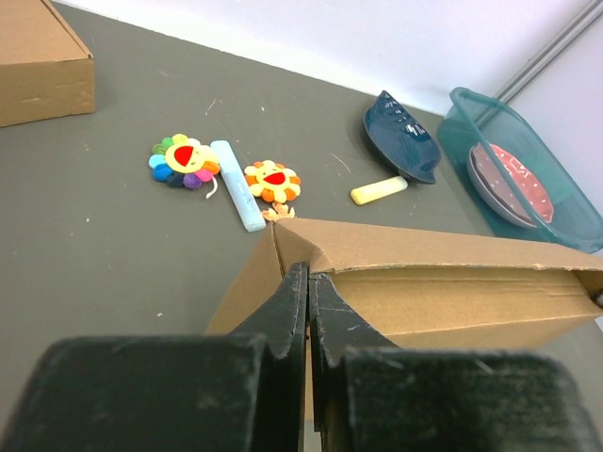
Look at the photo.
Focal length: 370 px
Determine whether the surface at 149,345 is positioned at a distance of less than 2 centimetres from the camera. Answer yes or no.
no

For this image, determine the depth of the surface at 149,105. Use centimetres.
43.0 centimetres

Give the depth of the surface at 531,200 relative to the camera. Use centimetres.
70.8 centimetres

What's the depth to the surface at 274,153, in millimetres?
483 millimetres

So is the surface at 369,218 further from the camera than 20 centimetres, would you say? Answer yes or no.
yes

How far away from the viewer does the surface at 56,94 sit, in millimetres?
343 millimetres

